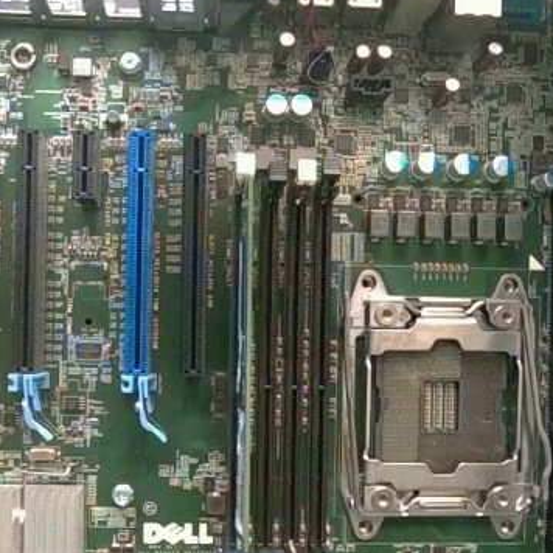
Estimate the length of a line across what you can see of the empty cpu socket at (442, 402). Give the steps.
Actual size ≈ 8.5 cm
Edge pixels: (442, 297), (442, 516)
Apparent size = 516 − 297 = 219 px
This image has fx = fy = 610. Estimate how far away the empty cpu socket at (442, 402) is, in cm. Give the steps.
Depth = focal length × actual size ÷ apparent size = 610 × 8.5 ÷ 219 = 23.7 cm
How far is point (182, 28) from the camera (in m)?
0.236
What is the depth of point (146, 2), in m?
0.219
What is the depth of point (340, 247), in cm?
23.9
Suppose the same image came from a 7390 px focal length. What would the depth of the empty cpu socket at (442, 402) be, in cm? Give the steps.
Depth = focal length × actual size ÷ apparent size = 7390 × 8.5 ÷ 219 = 286.8 cm
